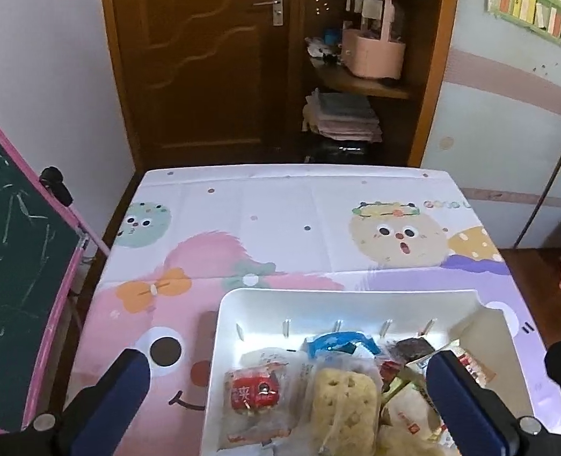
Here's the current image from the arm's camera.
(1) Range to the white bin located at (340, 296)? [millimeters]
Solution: ~339 mm
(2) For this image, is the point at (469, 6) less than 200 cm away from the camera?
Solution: yes
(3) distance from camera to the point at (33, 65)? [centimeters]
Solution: ~76.1 cm
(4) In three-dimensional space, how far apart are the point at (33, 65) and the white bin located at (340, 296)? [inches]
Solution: ~45.4 in
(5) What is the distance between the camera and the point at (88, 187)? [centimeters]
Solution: ~124.5 cm
